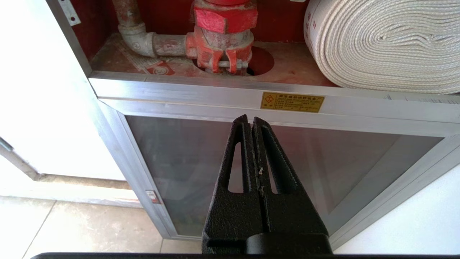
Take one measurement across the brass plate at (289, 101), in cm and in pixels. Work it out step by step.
True size ≈ 9.3 cm
Edge pixels: (261, 100), (321, 104)
Size in the image = √((321 − 261)² + (104 − 100)²) = 60 px
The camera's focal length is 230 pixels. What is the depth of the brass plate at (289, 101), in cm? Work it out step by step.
Depth = focal length × true size ÷ size in the image = 230 × 9.3 ÷ 60 = 35.6 cm
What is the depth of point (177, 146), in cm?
47.7
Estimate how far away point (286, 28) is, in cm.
44.7
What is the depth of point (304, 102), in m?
0.358
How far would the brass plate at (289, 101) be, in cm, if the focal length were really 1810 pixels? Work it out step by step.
Depth = focal length × true size ÷ size in the image = 1810 × 9.3 ÷ 60 = 280.6 cm
